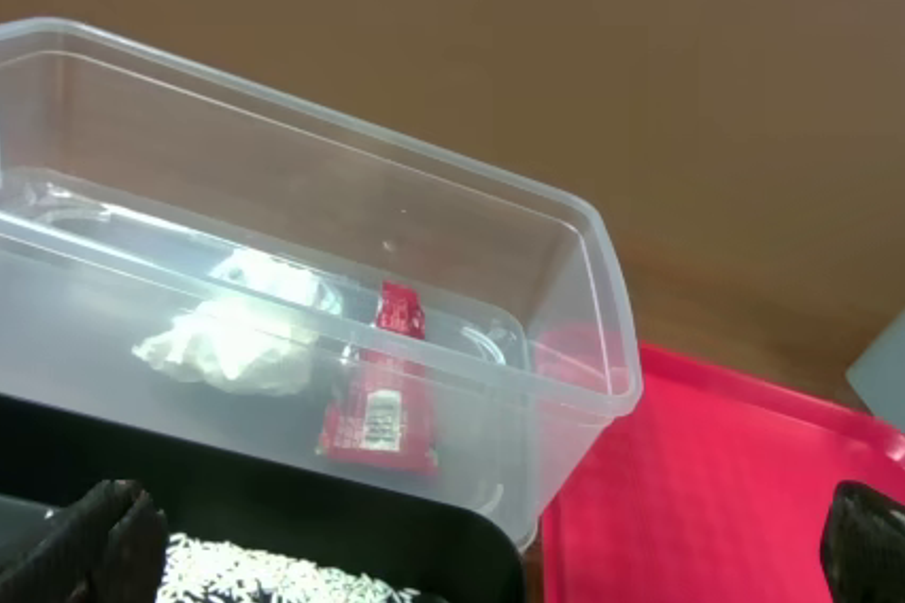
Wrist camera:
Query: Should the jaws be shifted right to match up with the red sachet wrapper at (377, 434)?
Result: no
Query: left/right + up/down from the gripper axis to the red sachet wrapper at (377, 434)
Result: left: 4.4 cm; down: 9.7 cm
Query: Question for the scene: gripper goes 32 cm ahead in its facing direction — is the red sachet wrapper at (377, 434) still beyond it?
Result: no
